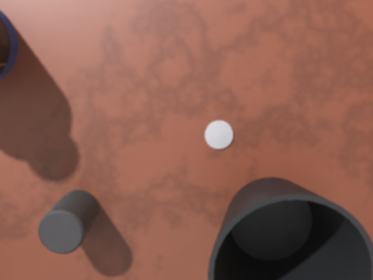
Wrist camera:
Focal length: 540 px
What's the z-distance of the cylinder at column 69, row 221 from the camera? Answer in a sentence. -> The cylinder at column 69, row 221 sits 12.6 inches from the camera.
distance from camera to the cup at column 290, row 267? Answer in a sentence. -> The photo places the cup at column 290, row 267 at a depth of 14.0 inches.
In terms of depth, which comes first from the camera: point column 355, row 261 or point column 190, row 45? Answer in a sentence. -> Comparing how far point column 355, row 261 and point column 190, row 45 are from the camera, the nearer is point column 355, row 261.
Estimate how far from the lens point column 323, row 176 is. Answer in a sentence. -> From where the picture was taken, point column 323, row 176 is about 14.3 inches away.
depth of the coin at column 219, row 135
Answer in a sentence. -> From where the picture was taken, the coin at column 219, row 135 is about 14.1 inches away.
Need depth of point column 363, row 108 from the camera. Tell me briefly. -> The depth of point column 363, row 108 is 14.0 inches.
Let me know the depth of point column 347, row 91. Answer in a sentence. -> From the lens, point column 347, row 91 is about 13.9 inches away.
